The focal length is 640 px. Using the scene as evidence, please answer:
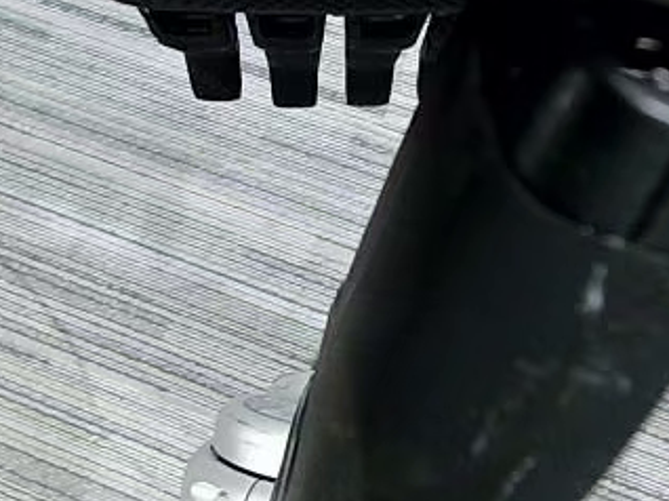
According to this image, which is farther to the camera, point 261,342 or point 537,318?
point 261,342

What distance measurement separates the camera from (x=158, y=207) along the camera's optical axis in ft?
2.07

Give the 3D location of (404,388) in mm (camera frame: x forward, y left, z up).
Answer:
(73, -8, -15)

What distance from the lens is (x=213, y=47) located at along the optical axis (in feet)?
0.42

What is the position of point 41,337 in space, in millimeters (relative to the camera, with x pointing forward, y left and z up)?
(633, 284, -83)

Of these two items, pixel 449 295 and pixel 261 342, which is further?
pixel 261 342

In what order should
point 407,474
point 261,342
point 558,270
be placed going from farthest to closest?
1. point 261,342
2. point 407,474
3. point 558,270

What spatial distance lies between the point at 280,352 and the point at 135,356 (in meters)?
0.14

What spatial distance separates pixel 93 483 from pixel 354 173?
37.7 centimetres

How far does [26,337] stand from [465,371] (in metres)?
0.65

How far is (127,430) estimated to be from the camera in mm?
619

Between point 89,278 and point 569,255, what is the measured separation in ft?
2.08

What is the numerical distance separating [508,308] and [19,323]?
2.174 feet

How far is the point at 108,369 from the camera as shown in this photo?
2.049ft

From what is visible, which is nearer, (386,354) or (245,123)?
(386,354)

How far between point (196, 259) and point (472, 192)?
0.58 metres

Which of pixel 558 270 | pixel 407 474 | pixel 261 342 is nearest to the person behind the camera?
pixel 558 270

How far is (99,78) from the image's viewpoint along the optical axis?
0.64 m

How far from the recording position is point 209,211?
0.62m

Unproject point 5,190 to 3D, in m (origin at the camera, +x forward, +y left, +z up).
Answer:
(0.645, 0.331, 0.061)

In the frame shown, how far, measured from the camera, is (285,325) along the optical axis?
0.61 metres

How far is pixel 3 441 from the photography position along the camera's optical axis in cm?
63.1

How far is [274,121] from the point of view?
2.045ft
